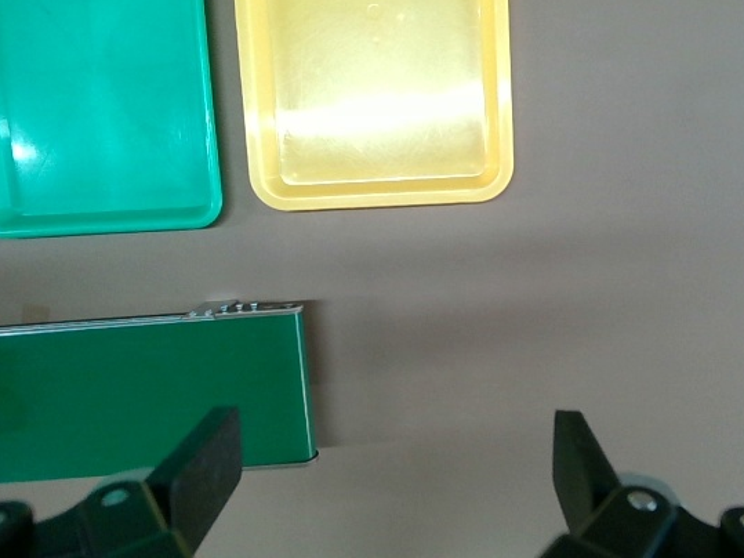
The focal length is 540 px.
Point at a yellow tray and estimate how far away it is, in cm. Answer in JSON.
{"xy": [372, 47], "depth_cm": 54.5}
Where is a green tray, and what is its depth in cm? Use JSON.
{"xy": [102, 61], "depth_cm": 54.4}
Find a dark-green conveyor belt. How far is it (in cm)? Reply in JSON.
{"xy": [144, 392], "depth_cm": 51.3}
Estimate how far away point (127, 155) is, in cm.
55.5
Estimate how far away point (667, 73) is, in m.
0.552
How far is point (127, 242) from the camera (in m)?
0.566
